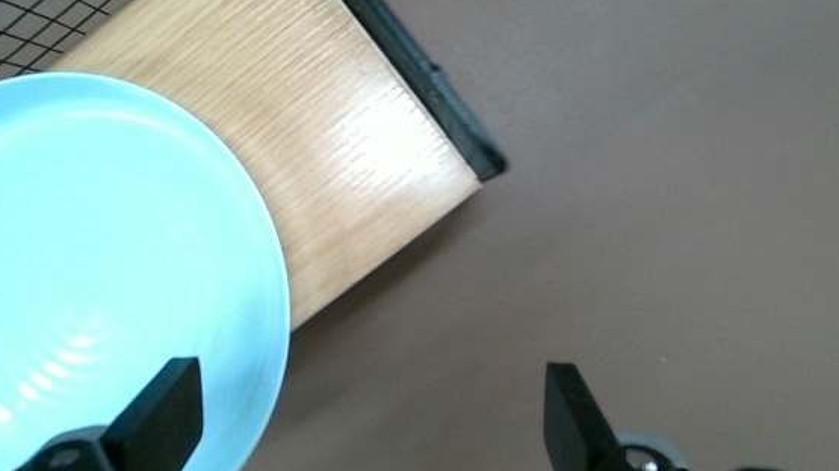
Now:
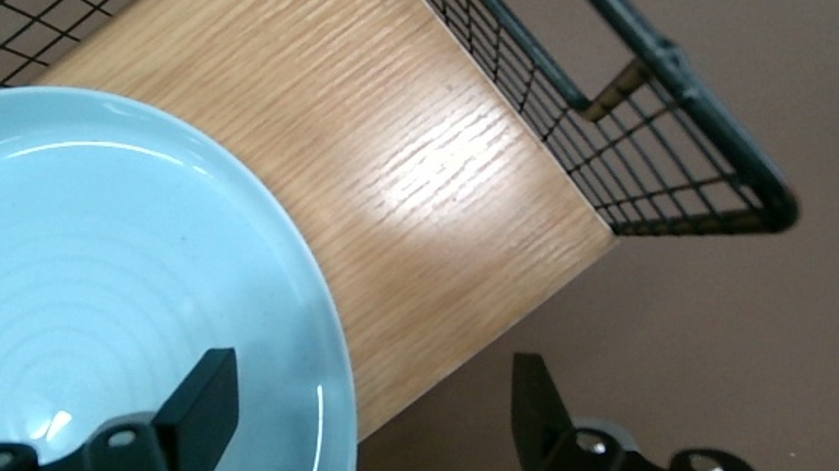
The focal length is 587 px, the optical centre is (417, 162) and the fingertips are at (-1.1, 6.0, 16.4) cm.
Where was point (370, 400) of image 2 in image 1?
[304, 297]
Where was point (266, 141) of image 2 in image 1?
[228, 111]
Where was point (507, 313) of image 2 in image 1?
[401, 235]
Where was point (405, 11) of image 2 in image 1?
[330, 14]
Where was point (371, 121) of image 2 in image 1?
[305, 97]
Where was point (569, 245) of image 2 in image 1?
[446, 187]
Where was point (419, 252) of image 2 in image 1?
[339, 192]
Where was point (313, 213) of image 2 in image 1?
[263, 164]
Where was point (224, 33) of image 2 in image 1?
[195, 30]
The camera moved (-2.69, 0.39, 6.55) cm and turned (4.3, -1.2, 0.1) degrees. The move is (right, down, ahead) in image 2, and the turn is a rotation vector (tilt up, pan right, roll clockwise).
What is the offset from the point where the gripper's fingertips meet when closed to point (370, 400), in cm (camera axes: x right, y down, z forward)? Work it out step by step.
In image 1: (304, 297)
Lens distortion: small
Without the rotation = (304, 297) rotated by (-4.3, 1.2, -0.1) degrees = (315, 344)
Disparity in y = 344 - 400 = -56 px
Pixels from centre = 344 - 162 = 182 px
Depth = (focal length * move down - pixels from centre * move ahead) / disparity = (587 * 0.39 - 182 * 6.55) / (-56) = (228.93 - 1192.1) / (-56) = -963.17 / (-56) = 17.2 cm
Right of the camera = (x - centre x) * depth / focal length = (370 - 417) * 17.2 / 587 = -1.4 cm
Down from the camera = (y - centre y) * depth / focal length = (400 - 162) * 17.2 / 587 = 7.0 cm
From the fingertips = (right, down, depth) - fingertips = (-1.4, 7.0, 17.2) - (-1.1, 6.0, 16.4) = (-0.3, 1.0, 0.8) cm
Between the fingers? maybe
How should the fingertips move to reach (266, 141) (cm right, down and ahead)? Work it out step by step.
In image 1: (228, 111)
Lens distortion: small
Without the rotation = (228, 111) rotated by (-4.3, 1.2, -0.1) degrees = (242, 156)
Disparity in x = 242 - 266 = -24 px
Pixels from centre = 242 - 417 = -175 px
Depth = (focal length * move right - pixels from centre * move ahead) / disparity = (587 * (-2.69) - (-175) * 6.55) / (-24) = (-1579.03 - (-1146.25)) / (-24) = -432.78 / (-24) = 18.0 cm
Right of the camera = (x - centre x) * depth / focal length = (266 - 417) * 18.0 / 587 = -4.6 cm
Down from the camera = (y - centre y) * depth / focal length = (141 - 162) * 18.0 / 587 = -0.6 cm
From the fingertips = (right, down, depth) - fingertips = (-4.6, -0.6, 18.0) - (-1.1, 6.0, 16.4) = (-3.5, -6.6, 1.6) cm
Between the fingers? no
